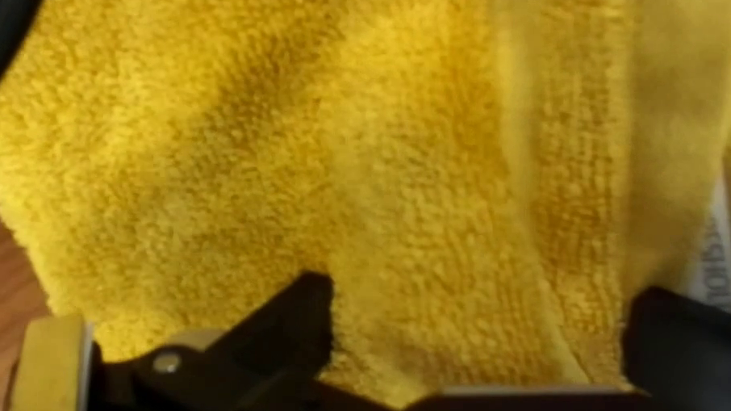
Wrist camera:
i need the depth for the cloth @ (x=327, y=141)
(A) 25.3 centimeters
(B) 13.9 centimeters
(B) 13.9 centimeters
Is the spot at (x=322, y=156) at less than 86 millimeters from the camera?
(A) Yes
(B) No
(B) No
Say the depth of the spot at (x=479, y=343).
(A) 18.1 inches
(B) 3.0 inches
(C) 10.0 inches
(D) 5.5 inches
(D) 5.5 inches
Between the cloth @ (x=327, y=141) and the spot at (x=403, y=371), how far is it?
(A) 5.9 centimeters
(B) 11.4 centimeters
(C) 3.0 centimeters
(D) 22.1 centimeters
(A) 5.9 centimeters
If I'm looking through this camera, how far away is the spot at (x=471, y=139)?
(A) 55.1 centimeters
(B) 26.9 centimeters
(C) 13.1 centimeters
(C) 13.1 centimeters
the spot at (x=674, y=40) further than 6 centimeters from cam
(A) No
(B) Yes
(B) Yes
